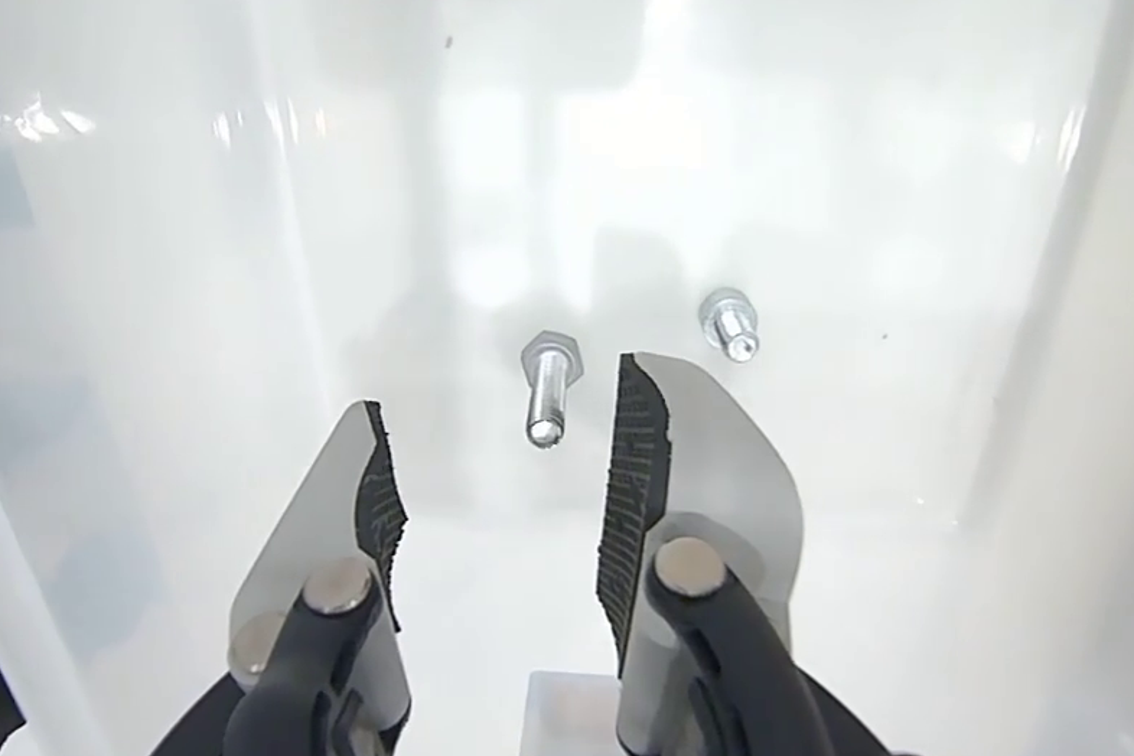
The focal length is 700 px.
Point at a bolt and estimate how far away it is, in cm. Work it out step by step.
Pixel: (550, 361)
Edges: (549, 330), (558, 442)
Span in pixels = sqrt((558 - 549)^2 + (442 - 330)^2) = 112 px
Real span: about 2.8 cm
Depth = focal length * real span / span in pixels = 700 * 2.8 / 112 = 17.5 cm
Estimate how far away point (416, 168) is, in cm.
15.3
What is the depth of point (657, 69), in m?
0.140
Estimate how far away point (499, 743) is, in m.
0.245
